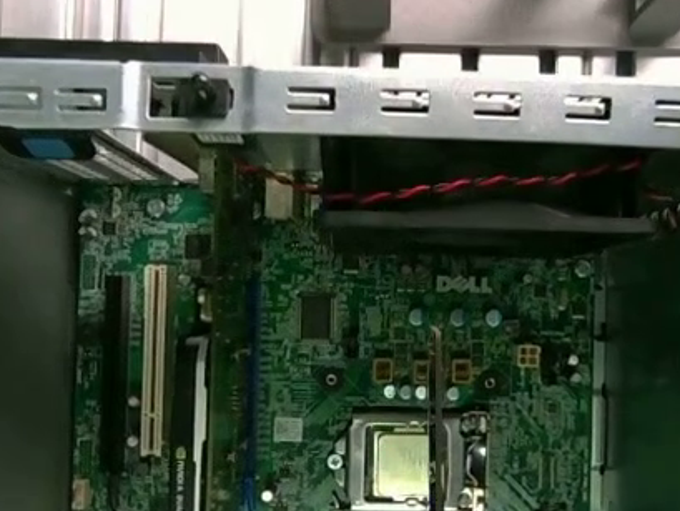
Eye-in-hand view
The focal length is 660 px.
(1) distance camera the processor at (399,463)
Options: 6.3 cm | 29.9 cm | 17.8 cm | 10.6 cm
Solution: 29.9 cm
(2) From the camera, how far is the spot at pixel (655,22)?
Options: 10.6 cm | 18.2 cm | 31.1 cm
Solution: 31.1 cm
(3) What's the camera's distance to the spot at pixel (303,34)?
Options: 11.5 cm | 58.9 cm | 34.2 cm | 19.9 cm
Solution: 34.2 cm
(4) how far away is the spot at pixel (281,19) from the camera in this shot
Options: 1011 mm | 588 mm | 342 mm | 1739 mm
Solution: 342 mm
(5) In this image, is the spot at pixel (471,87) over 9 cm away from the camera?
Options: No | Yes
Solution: Yes
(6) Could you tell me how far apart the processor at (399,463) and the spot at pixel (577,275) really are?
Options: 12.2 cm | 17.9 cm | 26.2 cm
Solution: 12.2 cm
